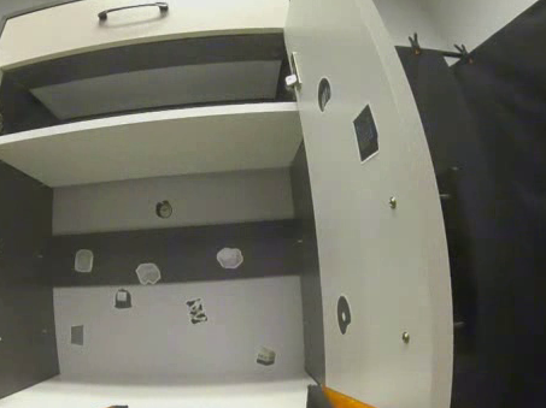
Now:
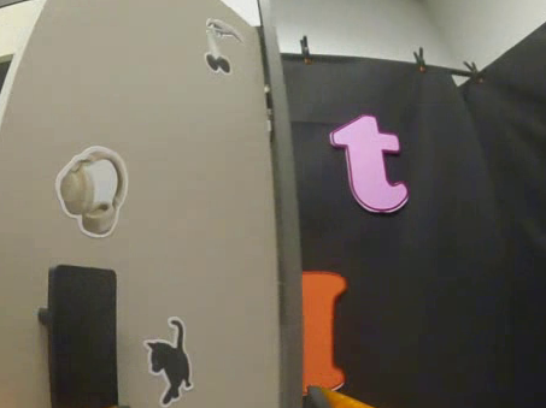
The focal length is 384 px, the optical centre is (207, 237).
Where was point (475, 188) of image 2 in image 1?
[471, 157]
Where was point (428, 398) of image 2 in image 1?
hidden
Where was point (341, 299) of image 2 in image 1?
hidden
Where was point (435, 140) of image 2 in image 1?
[432, 116]
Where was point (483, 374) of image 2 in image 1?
[491, 322]
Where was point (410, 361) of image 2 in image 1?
hidden
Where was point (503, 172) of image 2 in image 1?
[495, 143]
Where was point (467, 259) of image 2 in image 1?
[468, 219]
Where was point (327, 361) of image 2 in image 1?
hidden
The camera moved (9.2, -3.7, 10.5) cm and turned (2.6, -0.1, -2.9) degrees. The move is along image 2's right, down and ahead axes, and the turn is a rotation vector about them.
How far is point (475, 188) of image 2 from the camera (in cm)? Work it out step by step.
Match in image 1: (471, 157)
Lens distortion: too large to triangulate
Depth ≈ 79.0 cm
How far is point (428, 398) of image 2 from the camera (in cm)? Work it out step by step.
Match in image 1: hidden, so can't triangulate
Depth ≈ 70.6 cm
